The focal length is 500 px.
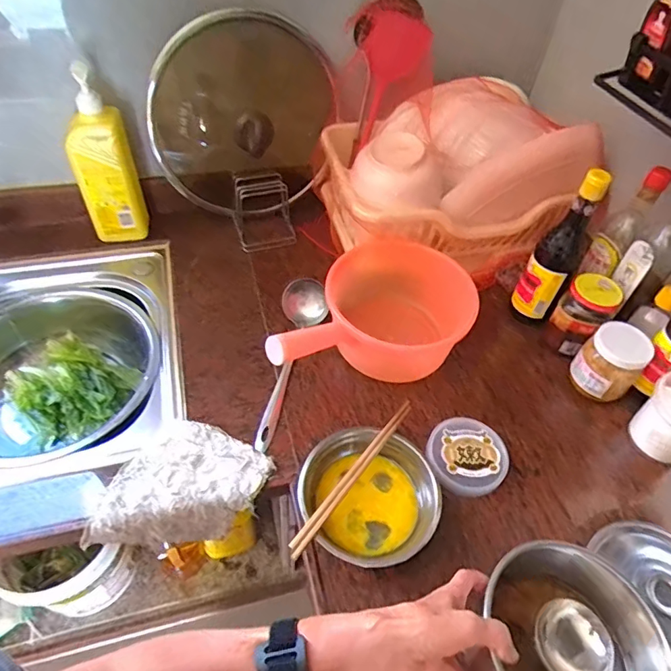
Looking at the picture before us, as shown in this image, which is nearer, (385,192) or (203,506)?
(203,506)

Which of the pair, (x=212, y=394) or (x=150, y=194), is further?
(x=150, y=194)

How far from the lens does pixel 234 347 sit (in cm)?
74.3

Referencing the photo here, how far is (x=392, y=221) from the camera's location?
28.98 inches

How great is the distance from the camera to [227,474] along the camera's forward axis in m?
0.62

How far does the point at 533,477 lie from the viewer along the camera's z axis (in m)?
0.65

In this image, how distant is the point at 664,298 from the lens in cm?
70.1

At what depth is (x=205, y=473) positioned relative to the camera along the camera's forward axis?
0.62 metres

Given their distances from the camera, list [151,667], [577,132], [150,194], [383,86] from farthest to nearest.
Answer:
[150,194] → [383,86] → [577,132] → [151,667]

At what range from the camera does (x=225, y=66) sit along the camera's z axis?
0.86 metres

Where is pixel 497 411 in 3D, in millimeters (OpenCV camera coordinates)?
(230, 108, 705)

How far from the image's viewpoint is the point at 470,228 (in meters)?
0.78

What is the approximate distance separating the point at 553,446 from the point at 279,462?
37.1 cm

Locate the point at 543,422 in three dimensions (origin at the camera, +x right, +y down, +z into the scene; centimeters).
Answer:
(29.2, 12.3, 69.8)

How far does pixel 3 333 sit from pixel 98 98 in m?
0.41

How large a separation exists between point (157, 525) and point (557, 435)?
533 mm

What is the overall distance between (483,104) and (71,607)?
1.27m

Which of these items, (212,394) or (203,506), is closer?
(203,506)

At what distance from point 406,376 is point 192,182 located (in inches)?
21.49

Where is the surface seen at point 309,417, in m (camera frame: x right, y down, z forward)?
(-0.036, 0.112, 0.679)

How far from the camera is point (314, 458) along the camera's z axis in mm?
604

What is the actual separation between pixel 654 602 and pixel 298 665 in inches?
16.97

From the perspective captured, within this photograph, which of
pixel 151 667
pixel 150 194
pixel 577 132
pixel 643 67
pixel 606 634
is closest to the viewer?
pixel 151 667
